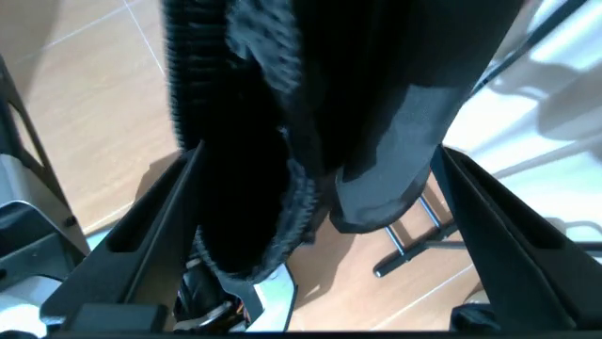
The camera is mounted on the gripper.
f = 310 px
> Depth-wise, which is further back, the spot at (x=582, y=76) or the spot at (x=356, y=260)?
1: the spot at (x=356, y=260)
2: the spot at (x=582, y=76)
1: the spot at (x=356, y=260)
> Is the spot at (x=141, y=62) less than 1.9 m from the camera?
1: Yes
2: No
1: Yes
> Check whether the distance from the camera to the spot at (x=64, y=158) is below 0.83 m.
1: No
2: Yes
1: No
> Of the spot at (x=155, y=54) and the spot at (x=534, y=185), which lies nearer to the camera?
1: the spot at (x=155, y=54)
2: the spot at (x=534, y=185)
2: the spot at (x=534, y=185)
> Distance, the spot at (x=582, y=76) to the spot at (x=125, y=72)?
1: 3.07 m
2: 0.72 m
3: 1.49 m
4: 0.35 m
3: 1.49 m
> Give me the direct distance from the spot at (x=534, y=185) to the spot at (x=64, y=158).
1: 1.06 m
2: 1.65 m
2: 1.65 m
> How much distance separates the camera from the spot at (x=125, y=72)?
1: 0.63 m
2: 1.29 m
3: 2.65 m
2: 1.29 m
> Checking: how far is the spot at (x=141, y=62) from the spot at (x=155, y=54)?
1: 0.02 m
2: 0.07 m
3: 0.04 m
2: 0.07 m
